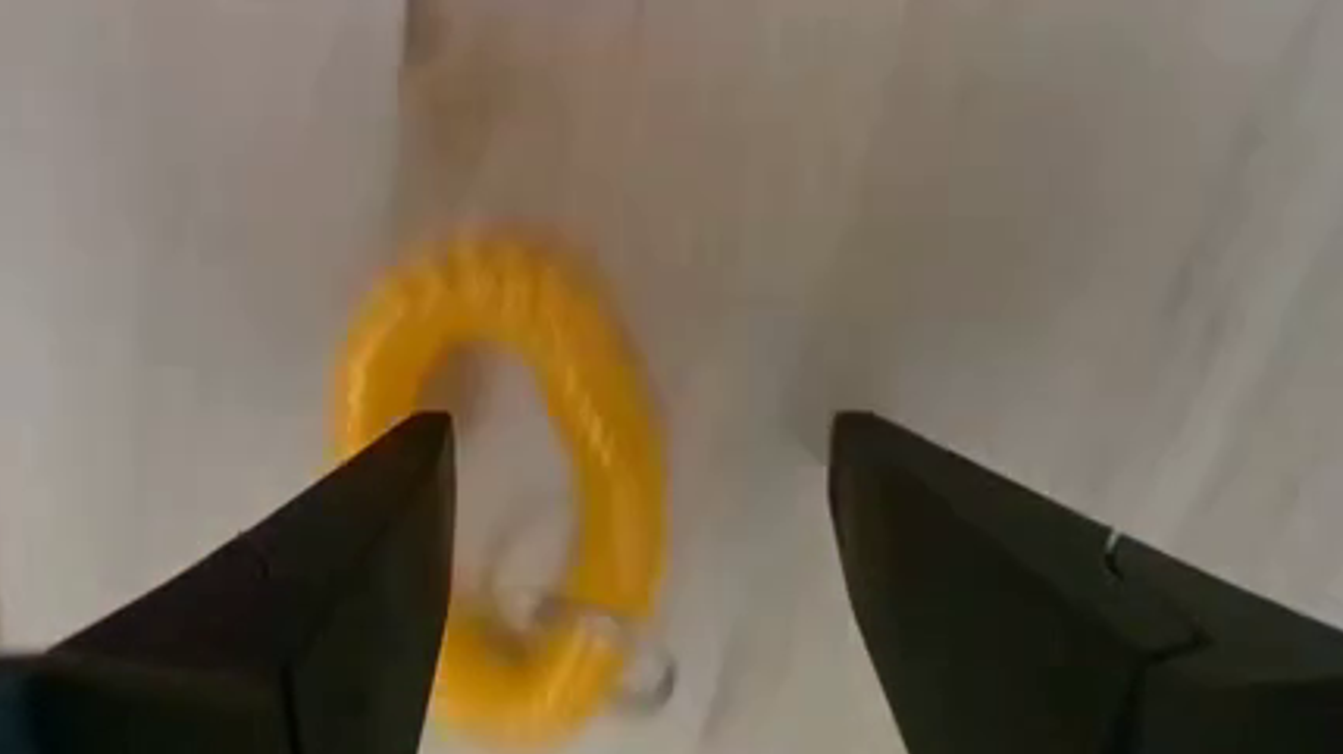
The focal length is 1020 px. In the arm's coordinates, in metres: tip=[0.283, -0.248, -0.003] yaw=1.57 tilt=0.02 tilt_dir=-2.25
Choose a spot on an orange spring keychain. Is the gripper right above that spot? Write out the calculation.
Orange spring keychain: pixel (489, 292)
Where the gripper would land: (649, 455)
Offset right in the image ~ -0.017 m
Offset up in the image ~ 0.019 m
Image right, in the arm's axes = (cos(yaw), sin(yaw)) = (cos(1.57), sin(1.57)) = (0.001, 1.000)
Image up, in the arm's axes = (-sin(yaw), cos(yaw)) = (-1.000, 0.001)
Move = offset right * image right + offset up * image up = -0.017 * (0.001, 1.000) + 0.019 * (-1.000, 0.001) = (-0.019, -0.017) m
Goal = tip + move = (0.283, -0.248) + (-0.019, -0.017) = (0.264, -0.265) m
Length of the move = sqrt((-0.019)**2 + (-0.017)**2) = 0.025 m
Lined up (within 0.02 m)? 0.025 >= 0.02, so no
